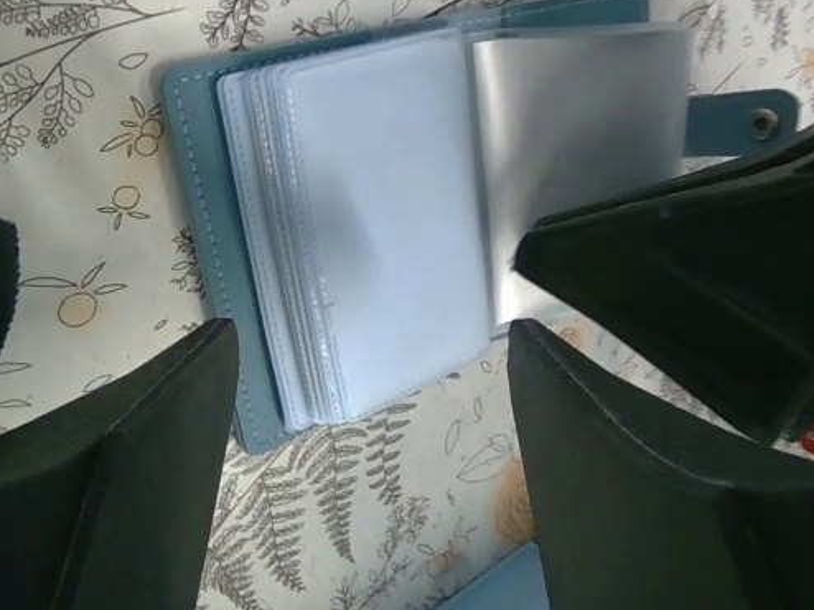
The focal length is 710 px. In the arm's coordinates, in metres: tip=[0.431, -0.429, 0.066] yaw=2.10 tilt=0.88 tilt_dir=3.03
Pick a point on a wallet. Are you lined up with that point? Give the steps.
Wallet: at (302, 136)
Where the gripper would land if it went straight down: (293, 285)
Offset right in the image: about 0.002 m
Offset up in the image: about 0.037 m
Image right, in the arm's axes = (cos(yaw), sin(yaw)) = (cos(2.10), sin(2.10)) = (-0.505, 0.863)
Image up, in the arm's axes = (-sin(yaw), cos(yaw)) = (-0.863, -0.505)
Move = offset right * image right + offset up * image up = 0.002 * (-0.505, 0.863) + 0.037 * (-0.863, -0.505) = (-0.033, -0.017) m
Goal = tip + move = (0.431, -0.429) + (-0.033, -0.017) = (0.398, -0.446) m
Length of the move = sqrt((-0.033)^2 + (-0.017)^2) = 0.037 m
Lined up (within 0.02 m)? 0.037 >= 0.02, so no
